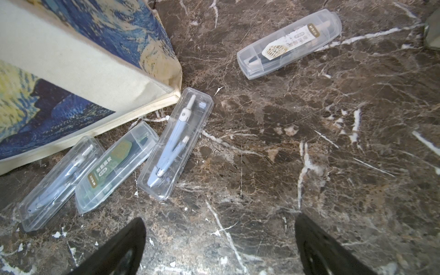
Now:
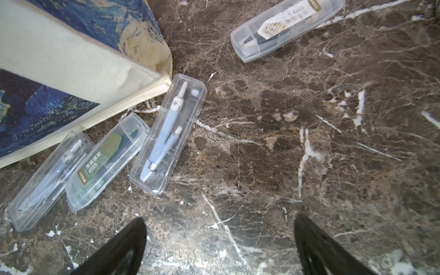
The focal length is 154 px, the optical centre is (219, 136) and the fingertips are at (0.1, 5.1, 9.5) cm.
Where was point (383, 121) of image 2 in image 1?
[377, 139]
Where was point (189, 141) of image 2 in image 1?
[195, 150]
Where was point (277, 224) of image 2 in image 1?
[277, 233]
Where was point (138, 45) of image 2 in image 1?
[155, 62]
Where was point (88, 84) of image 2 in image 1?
[109, 94]
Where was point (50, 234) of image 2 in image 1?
[55, 235]
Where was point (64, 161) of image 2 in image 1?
[75, 164]
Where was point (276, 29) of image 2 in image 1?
[278, 51]
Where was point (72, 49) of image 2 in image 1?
[102, 65]
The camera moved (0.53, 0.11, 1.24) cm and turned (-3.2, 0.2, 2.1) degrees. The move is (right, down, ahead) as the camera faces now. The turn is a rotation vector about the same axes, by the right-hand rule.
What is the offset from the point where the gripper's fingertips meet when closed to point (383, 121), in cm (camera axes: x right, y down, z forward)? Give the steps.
Match in image 1: (377, 139)
Lens distortion: small
Corrected for the turn = (377, 139) rotated by (3.2, -0.2, -2.1) degrees = (376, 125)
Parallax in x = 376 − 383 = -7 px, too small to triangulate
Depth ≈ 15.9 cm
Right of the camera ≈ 17.0 cm
Down from the camera ≈ -1.4 cm
Offset = (right, down, depth) − fingertips = (17.0, -1.4, 15.9) − (0.1, 5.1, 9.5) = (16.9, -6.5, 6.4) cm
Is that point where the fingertips would close? no
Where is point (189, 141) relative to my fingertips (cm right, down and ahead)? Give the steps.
Match in image 1: (195, 150)
Lens distortion: small
Corrected for the turn = (195, 150) rotated by (3.2, -0.2, -2.1) degrees = (195, 142)
Parallax in x = 195 − 189 = 6 px, too small to triangulate
Depth ≈ 19.6 cm
Right of the camera = (x − centre x) × depth / focal length = (189 − 219) × 19.6 / 154 = -3.8 cm
Down from the camera = (y − centre y) × depth / focal length = (141 − 136) × 19.6 / 154 = 0.6 cm
Offset = (right, down, depth) − fingertips = (-3.8, 0.6, 19.6) − (0.1, 5.1, 9.5) = (-3.9, -4.5, 10.1) cm
Is that point where the fingertips would close? no
